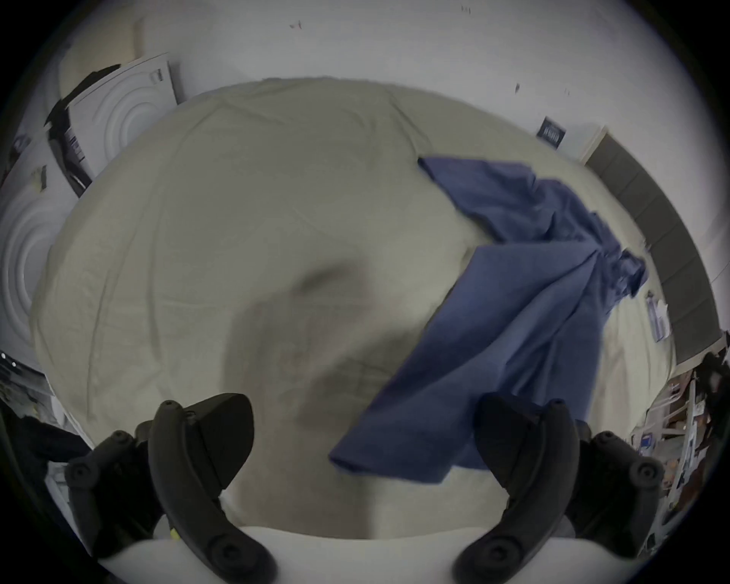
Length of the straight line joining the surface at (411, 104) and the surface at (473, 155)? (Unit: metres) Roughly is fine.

Going straight from the surface at (411, 104) to the surface at (473, 155) covers 0.17 m.

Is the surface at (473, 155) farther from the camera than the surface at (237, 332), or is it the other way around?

Comparing how far the surface at (473, 155) and the surface at (237, 332) are from the camera, the farther is the surface at (473, 155).

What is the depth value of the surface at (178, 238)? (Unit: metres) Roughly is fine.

From the lens, the surface at (178, 238) is about 0.14 m away.

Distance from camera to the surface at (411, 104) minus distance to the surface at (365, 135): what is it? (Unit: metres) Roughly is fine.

Behind the surface at (365, 135), at a greater camera distance, sits the surface at (411, 104), by 0.06 m.

